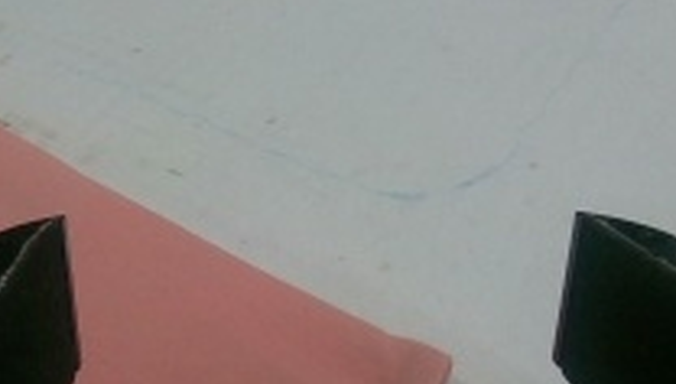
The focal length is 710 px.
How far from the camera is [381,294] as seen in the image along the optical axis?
193 millimetres

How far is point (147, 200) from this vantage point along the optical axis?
221 mm

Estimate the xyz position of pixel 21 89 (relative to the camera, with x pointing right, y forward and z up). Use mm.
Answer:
(-124, 268, 40)

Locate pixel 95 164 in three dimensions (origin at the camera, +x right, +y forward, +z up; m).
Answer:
(-0.082, 0.234, 0.010)

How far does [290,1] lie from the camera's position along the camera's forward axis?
0.308m

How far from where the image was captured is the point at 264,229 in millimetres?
211

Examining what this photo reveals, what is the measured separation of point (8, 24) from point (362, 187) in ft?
0.614

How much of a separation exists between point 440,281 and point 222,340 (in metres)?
0.061

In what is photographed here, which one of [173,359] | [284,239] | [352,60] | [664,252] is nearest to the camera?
[664,252]

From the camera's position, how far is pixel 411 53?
0.277 metres

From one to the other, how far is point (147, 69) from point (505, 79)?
0.133 metres

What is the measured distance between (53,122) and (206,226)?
8.4cm

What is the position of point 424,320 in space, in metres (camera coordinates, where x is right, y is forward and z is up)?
(0.022, 0.187, -0.034)

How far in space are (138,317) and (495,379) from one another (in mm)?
94

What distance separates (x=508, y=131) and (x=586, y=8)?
84 mm

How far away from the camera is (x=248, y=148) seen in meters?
0.239

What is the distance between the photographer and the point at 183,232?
209 mm

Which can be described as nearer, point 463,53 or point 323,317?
point 323,317

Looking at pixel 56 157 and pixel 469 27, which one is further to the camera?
pixel 469 27

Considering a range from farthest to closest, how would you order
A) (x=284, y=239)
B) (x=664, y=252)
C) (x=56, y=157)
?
(x=56, y=157)
(x=284, y=239)
(x=664, y=252)

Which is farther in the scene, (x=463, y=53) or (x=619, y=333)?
(x=463, y=53)

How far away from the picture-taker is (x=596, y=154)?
23.4 cm

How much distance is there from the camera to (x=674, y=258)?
94 mm
